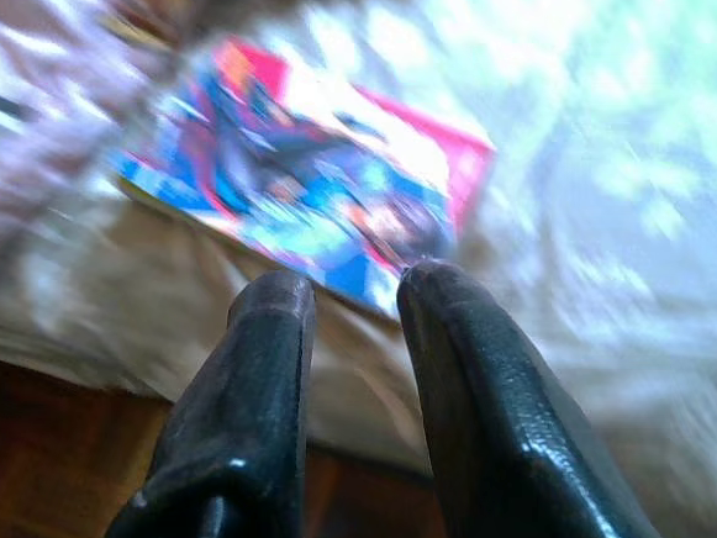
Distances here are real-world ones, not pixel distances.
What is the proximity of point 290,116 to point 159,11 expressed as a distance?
122 mm

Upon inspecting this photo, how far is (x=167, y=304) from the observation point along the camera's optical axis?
0.32m

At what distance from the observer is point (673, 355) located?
305 mm

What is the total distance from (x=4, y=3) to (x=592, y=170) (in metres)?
0.41

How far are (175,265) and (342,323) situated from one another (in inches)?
4.53

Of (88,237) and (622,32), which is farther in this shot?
(622,32)

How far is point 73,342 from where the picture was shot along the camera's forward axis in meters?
0.35

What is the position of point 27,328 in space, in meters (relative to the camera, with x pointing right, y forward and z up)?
(-0.239, 0.352, -0.043)

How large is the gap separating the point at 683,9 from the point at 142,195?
1.488 ft

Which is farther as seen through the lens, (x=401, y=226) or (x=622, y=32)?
(x=622, y=32)

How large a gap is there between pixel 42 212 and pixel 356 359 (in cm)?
23.2

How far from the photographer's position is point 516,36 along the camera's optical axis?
0.39 meters

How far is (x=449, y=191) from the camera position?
0.33 meters

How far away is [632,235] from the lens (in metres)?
0.33

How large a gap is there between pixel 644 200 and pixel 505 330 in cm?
33.1

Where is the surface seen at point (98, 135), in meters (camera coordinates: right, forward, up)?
(-0.180, 0.335, 0.092)

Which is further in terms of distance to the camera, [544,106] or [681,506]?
[544,106]

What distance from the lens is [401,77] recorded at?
373 millimetres

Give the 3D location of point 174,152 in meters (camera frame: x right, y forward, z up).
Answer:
(-0.125, 0.330, 0.079)

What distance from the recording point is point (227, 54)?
1.202 feet

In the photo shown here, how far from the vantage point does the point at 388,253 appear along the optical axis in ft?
1.03
